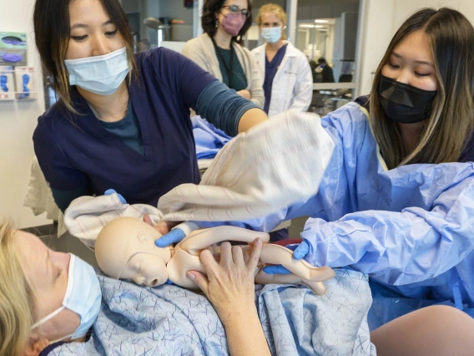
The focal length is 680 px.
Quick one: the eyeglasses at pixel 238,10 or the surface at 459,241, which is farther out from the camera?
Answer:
The eyeglasses at pixel 238,10 is farther.
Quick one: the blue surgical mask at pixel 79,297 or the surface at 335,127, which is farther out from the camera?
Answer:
The surface at 335,127 is farther.
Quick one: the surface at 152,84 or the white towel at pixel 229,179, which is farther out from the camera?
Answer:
The surface at 152,84 is farther.
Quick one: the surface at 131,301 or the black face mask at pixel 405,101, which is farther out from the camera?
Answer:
The black face mask at pixel 405,101 is farther.
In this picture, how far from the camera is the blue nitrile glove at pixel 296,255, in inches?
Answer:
It's 52.7 in away.
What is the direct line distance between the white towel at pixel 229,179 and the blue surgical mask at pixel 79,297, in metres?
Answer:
I'd say 0.366 m.
